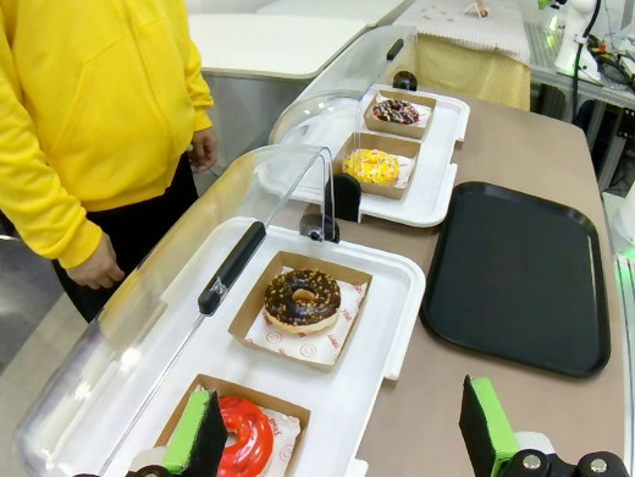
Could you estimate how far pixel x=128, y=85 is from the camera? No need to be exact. 58 centimeters
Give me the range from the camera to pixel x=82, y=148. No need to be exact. 58 centimeters
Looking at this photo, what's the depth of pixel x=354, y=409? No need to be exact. 44 centimeters
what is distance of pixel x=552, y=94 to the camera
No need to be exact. 148 centimeters
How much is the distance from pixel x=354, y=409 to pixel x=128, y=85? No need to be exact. 53 centimeters
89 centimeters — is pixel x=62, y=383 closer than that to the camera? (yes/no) Yes
